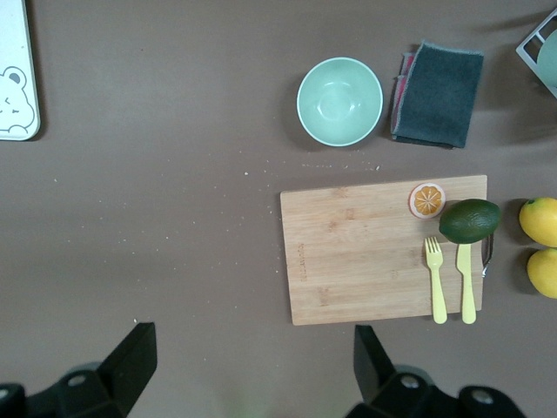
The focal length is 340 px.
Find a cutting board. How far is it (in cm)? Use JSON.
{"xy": [357, 266], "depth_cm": 56.0}
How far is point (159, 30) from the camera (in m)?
0.50
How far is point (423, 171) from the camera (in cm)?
53.7
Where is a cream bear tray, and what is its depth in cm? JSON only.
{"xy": [20, 121], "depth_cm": 52.9}
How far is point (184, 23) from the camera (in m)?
0.50
